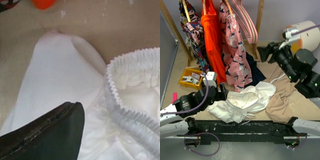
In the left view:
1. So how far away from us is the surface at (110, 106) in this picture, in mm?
248
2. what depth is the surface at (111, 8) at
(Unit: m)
0.350
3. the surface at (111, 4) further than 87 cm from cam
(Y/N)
N.
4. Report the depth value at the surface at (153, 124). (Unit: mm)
240
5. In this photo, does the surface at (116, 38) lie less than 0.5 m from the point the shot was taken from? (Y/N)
Y.
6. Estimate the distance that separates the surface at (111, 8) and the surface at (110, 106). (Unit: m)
0.139
